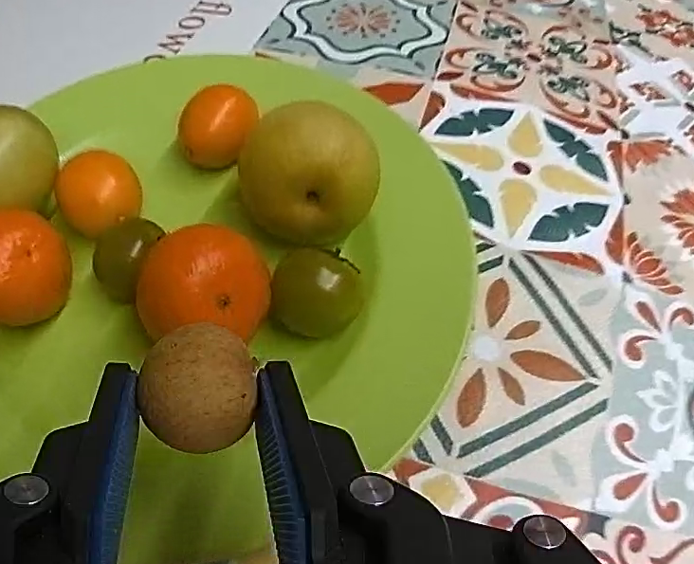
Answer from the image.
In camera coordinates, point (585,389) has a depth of 0.189 meters.
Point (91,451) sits 0.082 meters from the camera.
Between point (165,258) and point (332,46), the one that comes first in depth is point (165,258).
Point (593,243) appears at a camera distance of 0.225 meters.
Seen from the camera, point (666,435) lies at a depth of 0.179 meters.
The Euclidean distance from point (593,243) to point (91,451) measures 0.204 meters.
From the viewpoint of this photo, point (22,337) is 0.183 meters away.
